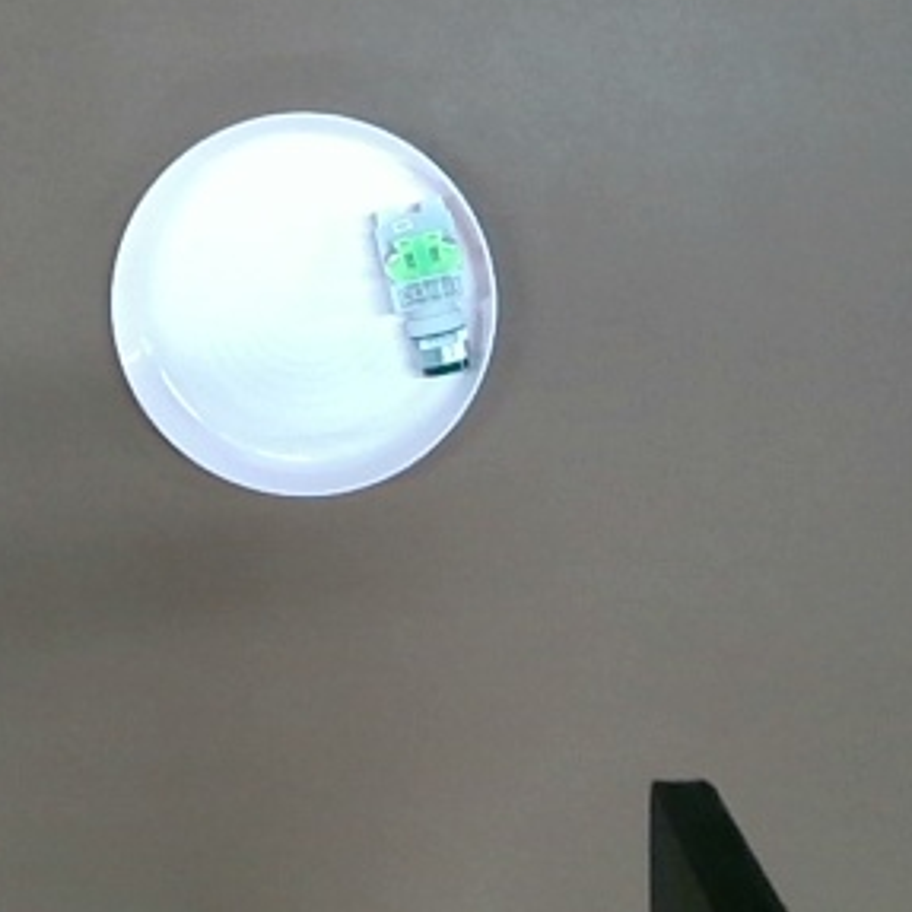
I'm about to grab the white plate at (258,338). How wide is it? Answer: ~18.3 cm.
